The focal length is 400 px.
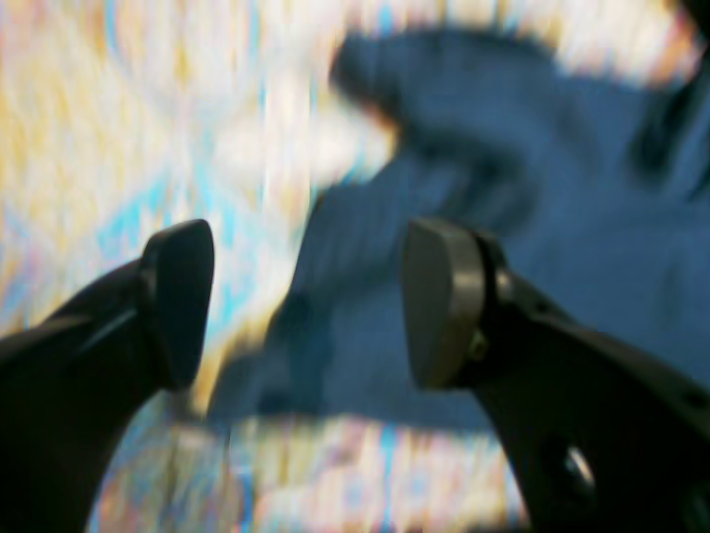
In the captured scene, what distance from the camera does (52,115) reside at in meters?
0.208

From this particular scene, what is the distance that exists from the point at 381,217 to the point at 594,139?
0.153m

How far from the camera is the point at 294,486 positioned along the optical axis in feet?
0.754

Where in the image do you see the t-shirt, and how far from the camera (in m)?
[579, 258], 0.271 m

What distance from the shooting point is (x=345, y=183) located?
0.247 metres

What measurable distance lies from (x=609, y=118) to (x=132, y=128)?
301 mm

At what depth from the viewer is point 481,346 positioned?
0.084 meters

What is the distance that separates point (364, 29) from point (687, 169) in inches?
9.19

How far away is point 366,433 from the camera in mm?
244

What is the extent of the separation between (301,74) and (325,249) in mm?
108

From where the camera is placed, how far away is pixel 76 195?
0.209m

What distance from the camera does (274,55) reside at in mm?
239

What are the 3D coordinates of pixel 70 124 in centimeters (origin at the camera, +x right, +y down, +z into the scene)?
(-15.8, -7.9, 21.0)

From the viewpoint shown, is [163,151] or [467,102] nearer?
[163,151]

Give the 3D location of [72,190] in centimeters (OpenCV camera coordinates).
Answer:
(-15.6, -4.2, 20.9)

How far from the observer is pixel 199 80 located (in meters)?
0.227

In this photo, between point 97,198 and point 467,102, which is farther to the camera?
point 467,102
